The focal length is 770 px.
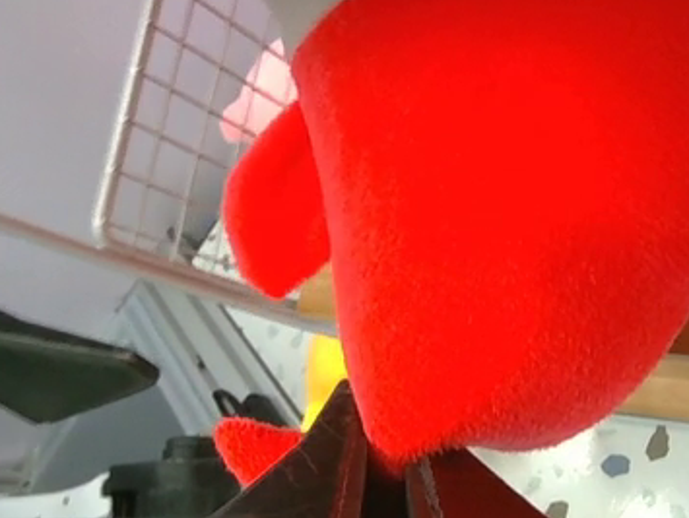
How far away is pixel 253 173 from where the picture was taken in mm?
153

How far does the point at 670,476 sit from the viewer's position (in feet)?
1.23

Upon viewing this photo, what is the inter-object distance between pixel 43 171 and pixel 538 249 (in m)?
0.55

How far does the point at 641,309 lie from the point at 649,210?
0.01 metres

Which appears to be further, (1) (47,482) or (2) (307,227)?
(1) (47,482)

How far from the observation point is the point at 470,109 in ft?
0.35

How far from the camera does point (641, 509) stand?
0.38m

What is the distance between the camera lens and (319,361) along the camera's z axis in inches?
17.62

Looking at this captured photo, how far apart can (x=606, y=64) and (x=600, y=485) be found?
343 millimetres

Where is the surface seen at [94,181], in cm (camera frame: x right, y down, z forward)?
(-19.7, -6.0, 61.9)

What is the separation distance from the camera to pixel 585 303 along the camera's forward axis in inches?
4.07

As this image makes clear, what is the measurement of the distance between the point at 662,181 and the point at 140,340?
62.9 cm

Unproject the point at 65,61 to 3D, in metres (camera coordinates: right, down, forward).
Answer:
(-0.193, -0.137, 0.549)

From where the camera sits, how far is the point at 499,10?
106 mm

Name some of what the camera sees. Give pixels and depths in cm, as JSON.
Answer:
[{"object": "shark", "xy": [534, 177], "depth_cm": 10.6}]

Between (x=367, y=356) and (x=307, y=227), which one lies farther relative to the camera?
(x=307, y=227)

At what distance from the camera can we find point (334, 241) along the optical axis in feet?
0.39

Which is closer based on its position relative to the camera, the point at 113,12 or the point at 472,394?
the point at 472,394
